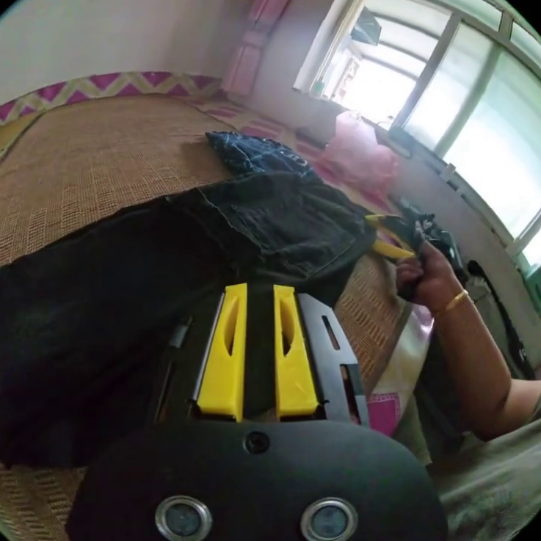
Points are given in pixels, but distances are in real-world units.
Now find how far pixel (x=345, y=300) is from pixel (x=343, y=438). ~10.5 inches
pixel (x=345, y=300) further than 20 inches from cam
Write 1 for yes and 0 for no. 0
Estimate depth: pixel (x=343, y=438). ~1.7 inches
